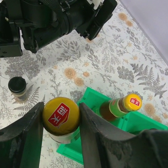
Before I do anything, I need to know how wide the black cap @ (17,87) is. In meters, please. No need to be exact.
Around 0.04 meters across.
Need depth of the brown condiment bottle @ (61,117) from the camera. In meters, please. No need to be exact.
That's 0.12 meters.
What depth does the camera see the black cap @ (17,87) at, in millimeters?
It's 345 millimeters away.
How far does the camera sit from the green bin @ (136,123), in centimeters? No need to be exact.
Looks like 43 centimeters.
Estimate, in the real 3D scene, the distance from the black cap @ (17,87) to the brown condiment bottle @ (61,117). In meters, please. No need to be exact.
Straight line: 0.25 meters.
